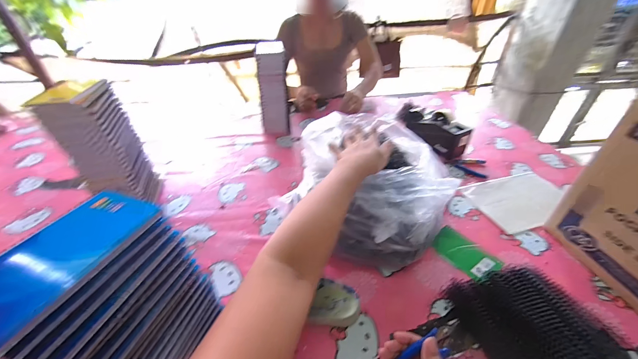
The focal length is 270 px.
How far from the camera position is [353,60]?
1.74m

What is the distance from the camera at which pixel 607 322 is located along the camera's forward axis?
432mm

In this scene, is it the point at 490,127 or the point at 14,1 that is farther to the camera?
the point at 14,1

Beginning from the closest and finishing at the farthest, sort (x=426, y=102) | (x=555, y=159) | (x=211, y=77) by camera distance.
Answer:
(x=555, y=159) < (x=426, y=102) < (x=211, y=77)

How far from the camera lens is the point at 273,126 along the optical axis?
3.054 feet

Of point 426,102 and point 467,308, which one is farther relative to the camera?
point 426,102

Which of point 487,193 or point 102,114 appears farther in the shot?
point 487,193

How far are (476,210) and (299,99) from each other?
73.5 centimetres

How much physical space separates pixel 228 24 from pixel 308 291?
1662 mm

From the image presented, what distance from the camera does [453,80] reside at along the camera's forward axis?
2013 millimetres

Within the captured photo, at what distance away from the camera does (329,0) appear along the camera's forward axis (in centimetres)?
109.6

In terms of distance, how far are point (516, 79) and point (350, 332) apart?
204.8 cm

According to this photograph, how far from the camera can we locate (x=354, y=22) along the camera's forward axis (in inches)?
47.22

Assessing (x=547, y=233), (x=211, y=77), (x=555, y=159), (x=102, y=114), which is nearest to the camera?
(x=102, y=114)

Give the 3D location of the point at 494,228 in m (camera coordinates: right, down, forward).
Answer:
(0.389, 0.109, 0.596)

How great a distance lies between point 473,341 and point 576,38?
2.01 meters

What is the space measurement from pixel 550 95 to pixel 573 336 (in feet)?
6.45

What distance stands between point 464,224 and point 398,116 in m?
0.57

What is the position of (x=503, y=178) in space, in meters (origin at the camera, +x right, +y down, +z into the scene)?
(0.496, -0.002, 0.721)

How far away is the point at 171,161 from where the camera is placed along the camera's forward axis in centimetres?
80.1

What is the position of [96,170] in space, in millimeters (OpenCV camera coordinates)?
(-448, -17, 541)

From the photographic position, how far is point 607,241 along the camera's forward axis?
47.9cm

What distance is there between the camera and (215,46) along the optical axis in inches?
60.31
